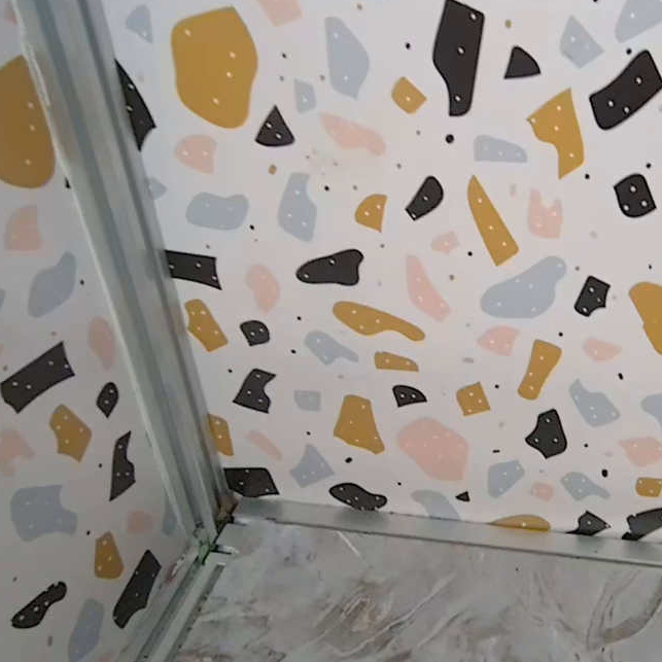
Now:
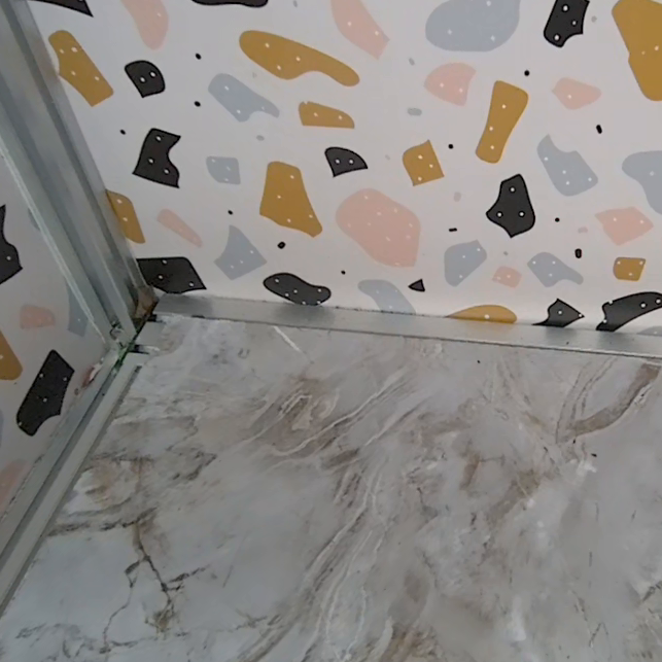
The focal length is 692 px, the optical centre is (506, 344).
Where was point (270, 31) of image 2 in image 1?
[357, 302]
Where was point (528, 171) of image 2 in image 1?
[561, 406]
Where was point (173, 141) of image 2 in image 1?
[269, 378]
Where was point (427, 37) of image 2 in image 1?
[481, 308]
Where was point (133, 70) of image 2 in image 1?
[246, 327]
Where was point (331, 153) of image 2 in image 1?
[397, 390]
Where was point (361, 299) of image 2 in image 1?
[413, 506]
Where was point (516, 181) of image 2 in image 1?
[551, 414]
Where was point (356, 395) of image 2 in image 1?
[409, 599]
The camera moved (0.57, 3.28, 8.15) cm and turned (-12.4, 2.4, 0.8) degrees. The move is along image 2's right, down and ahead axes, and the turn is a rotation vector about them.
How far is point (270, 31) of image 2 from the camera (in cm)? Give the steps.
In image 1: (357, 302)
Lens distortion: small, but non-square pixels can throw off triangulation
Depth by eye ≈ 38.6 cm
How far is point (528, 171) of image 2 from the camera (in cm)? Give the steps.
In image 1: (561, 406)
Lens distortion: small, but non-square pixels can throw off triangulation
Depth by eye ≈ 43.1 cm
